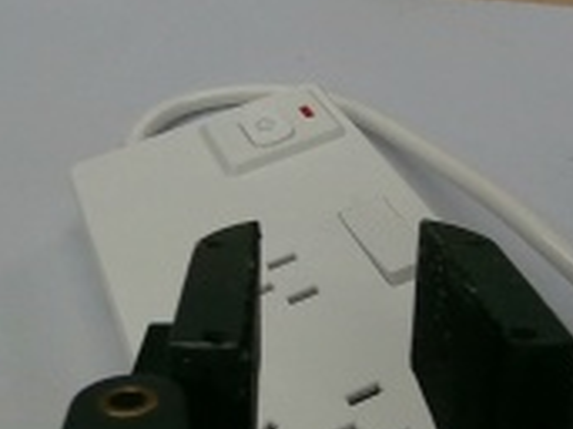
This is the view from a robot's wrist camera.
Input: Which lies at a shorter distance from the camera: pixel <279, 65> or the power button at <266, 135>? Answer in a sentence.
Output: The power button at <266, 135> is in front.
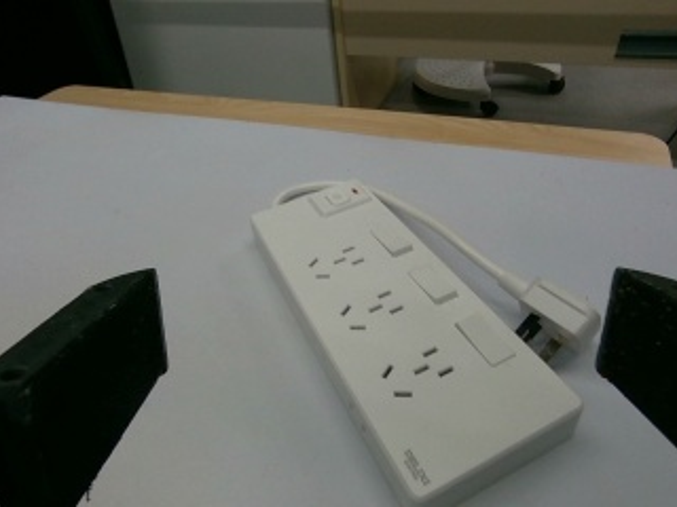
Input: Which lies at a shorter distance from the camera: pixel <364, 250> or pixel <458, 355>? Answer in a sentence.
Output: Pixel <458, 355> is in front.
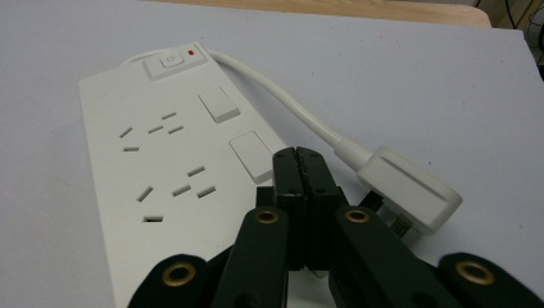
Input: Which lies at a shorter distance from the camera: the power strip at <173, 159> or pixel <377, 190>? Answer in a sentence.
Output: Pixel <377, 190> is in front.
